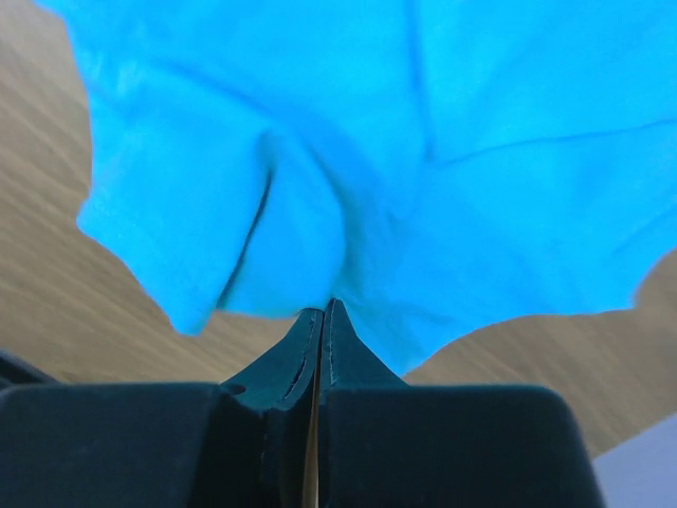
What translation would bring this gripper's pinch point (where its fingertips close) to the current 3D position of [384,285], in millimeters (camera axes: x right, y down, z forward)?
(27, -5, 63)

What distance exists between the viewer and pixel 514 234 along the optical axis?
0.202 metres

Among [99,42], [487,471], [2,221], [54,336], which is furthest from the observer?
[54,336]

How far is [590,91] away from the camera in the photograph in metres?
0.174

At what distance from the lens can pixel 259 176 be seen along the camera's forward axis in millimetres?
182

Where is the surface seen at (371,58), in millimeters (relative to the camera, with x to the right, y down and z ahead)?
(13, -80, 168)

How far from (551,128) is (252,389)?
171mm

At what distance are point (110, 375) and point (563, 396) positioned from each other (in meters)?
0.273

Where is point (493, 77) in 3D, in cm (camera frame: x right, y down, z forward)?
(6.2, -7.3, 16.8)

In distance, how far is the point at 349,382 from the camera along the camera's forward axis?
0.077m

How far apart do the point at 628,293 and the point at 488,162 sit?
0.366ft

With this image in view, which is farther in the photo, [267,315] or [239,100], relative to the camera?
[267,315]

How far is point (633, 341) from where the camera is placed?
242 mm

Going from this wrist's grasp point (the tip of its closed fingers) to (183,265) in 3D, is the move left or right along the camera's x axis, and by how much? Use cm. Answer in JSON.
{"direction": "left", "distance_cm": 6.8}

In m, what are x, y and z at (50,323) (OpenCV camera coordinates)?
(-0.155, 0.035, 0.220)

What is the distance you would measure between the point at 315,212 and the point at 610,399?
0.740 feet

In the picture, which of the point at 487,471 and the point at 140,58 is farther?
the point at 140,58

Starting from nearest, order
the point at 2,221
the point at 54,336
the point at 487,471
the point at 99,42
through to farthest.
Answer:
the point at 487,471, the point at 99,42, the point at 2,221, the point at 54,336

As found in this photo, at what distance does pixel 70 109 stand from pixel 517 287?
223mm

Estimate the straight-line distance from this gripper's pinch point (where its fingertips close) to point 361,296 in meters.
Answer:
0.067

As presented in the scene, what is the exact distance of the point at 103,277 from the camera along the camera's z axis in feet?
0.687

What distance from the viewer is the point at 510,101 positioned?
0.569ft

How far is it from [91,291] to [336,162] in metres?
0.142

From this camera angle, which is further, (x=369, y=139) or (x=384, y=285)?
(x=384, y=285)

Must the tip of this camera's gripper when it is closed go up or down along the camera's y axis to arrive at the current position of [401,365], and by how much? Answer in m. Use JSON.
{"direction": "down", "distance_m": 0.043}

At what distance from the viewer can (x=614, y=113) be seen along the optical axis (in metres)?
0.179

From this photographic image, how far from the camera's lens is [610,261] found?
214mm
